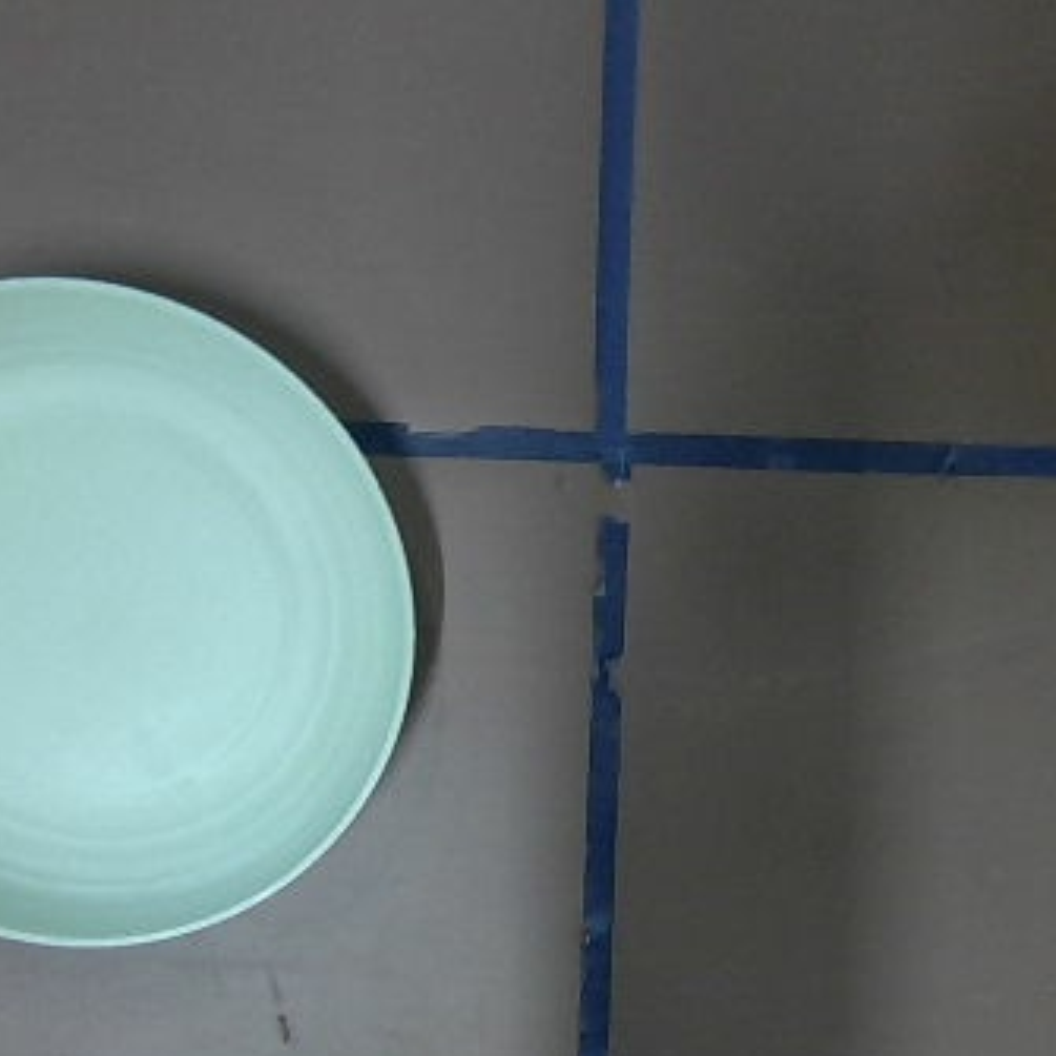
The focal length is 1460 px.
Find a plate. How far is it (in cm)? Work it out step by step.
Location: (64, 587)
Edges: (67, 282), (67, 944)
Size in the image = 944 - 282 = 662 px
Real size ~ 20.0 cm
Depth = focal length * real size / size in the image = 1460 * 20.0 / 662 = 44.1 cm
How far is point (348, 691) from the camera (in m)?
0.454
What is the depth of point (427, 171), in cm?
43.7
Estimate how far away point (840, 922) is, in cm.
48.9
